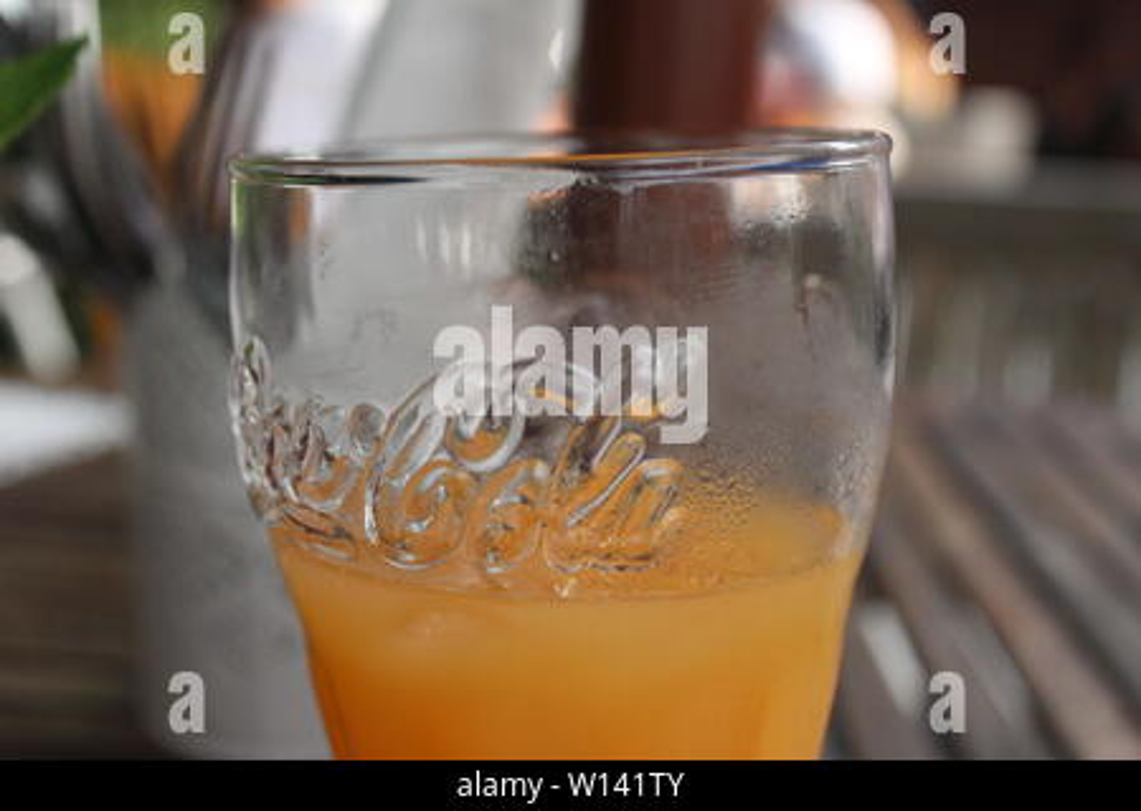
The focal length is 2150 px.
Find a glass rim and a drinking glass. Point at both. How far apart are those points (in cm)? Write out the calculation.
Glass rim: at (559, 158), depth ≈ 25.6 cm
Drinking glass: at (566, 432), depth ≈ 26.8 cm
Offset across the image ≈ 3.3 cm
Depth offset = 26.8 - 25.6 = 1.2 cm
Distance = sqrt(offset across the image^2 + depth offset^2) = sqrt(3.3^2 + 1.2^2) = 3.5 cm
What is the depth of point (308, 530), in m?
0.28
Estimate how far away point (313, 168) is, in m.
0.27
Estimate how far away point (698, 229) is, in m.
0.26
